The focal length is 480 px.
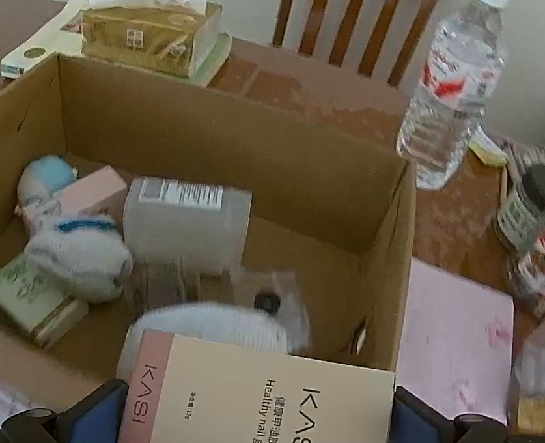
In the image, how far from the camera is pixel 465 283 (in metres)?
0.404

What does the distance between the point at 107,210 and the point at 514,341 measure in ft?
1.146

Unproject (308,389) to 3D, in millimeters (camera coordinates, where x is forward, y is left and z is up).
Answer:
(122, -10, -44)

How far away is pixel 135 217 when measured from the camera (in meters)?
0.312

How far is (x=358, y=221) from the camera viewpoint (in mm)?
370

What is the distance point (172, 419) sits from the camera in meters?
0.117

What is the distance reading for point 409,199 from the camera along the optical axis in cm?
29.4

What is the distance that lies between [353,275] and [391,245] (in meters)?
0.082

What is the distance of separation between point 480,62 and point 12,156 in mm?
388

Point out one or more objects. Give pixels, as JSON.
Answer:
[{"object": "cardboard box", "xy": [394, 249]}]

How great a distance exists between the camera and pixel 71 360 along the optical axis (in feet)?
0.937

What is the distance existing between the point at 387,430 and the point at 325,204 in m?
0.260

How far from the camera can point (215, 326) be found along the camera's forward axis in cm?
21.3

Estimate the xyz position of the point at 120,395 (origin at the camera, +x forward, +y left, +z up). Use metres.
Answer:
(0.117, 0.040, -0.045)

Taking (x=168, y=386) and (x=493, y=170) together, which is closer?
(x=168, y=386)

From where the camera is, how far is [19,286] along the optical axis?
11.52 inches

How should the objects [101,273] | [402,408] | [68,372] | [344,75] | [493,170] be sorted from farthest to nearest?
[344,75] > [493,170] > [101,273] > [68,372] > [402,408]

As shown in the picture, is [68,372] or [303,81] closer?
[68,372]
